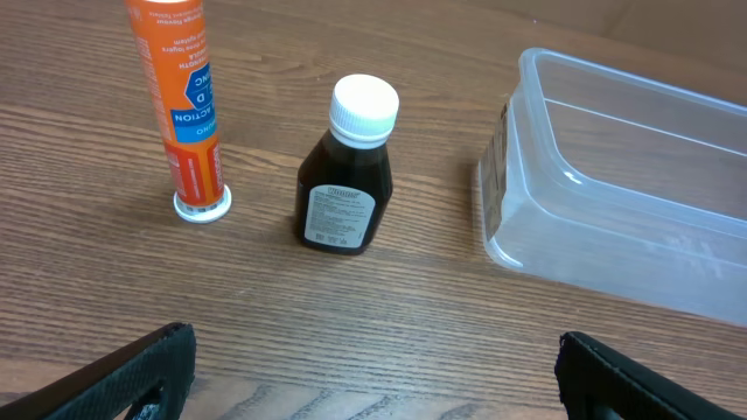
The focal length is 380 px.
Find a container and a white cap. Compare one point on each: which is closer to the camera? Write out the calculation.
Container: at (613, 163), depth ≈ 32.3 cm
White cap: at (364, 109), depth ≈ 15.9 cm
Comparison: 15.9 < 32.3
Answer: white cap
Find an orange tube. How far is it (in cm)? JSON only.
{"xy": [167, 21], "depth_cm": 13.9}
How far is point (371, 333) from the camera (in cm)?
21.6
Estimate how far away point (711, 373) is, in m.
0.251
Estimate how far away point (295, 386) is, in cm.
19.1
